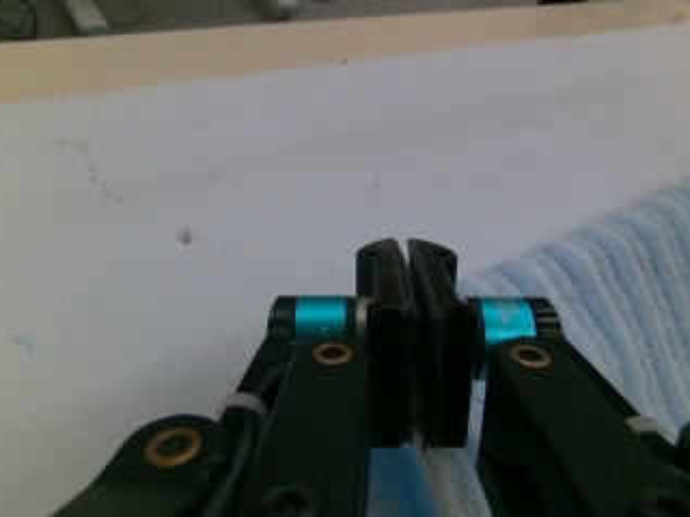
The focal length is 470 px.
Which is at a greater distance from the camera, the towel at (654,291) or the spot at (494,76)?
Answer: the spot at (494,76)
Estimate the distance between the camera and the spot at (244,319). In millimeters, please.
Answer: 159 mm
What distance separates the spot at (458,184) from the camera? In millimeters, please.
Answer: 221 mm
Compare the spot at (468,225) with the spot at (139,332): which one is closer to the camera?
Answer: the spot at (139,332)
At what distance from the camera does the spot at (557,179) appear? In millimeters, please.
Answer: 238 mm
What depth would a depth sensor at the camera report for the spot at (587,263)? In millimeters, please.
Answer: 151 mm
